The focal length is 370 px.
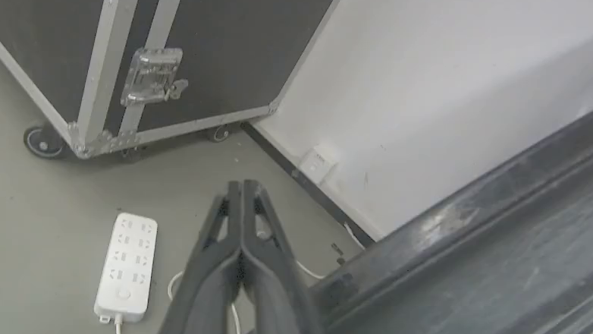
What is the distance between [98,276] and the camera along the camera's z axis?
2.307 ft

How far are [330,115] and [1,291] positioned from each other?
3.326 ft

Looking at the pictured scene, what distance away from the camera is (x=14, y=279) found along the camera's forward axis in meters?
0.61

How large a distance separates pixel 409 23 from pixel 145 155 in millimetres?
846

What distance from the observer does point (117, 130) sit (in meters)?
0.79

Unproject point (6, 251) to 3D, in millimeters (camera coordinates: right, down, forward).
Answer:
(-554, 163, 636)

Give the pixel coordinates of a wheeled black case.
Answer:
(51,4)

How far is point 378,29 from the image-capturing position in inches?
44.90

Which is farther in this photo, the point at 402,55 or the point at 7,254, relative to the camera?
the point at 402,55

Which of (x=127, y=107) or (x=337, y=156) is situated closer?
(x=127, y=107)

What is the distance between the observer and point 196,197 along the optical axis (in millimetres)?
1014

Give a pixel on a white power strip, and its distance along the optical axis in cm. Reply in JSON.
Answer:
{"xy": [127, 265], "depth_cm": 72.6}

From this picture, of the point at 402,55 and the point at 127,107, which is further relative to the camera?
the point at 402,55

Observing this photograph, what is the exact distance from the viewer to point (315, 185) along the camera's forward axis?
1.31m

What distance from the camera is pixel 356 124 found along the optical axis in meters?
1.24

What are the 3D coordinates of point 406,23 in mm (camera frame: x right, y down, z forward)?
(309, -410, 1099)

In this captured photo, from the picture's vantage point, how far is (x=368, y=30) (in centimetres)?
115.4

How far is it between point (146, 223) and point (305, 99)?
70.9 cm

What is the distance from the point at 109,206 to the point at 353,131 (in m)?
0.78
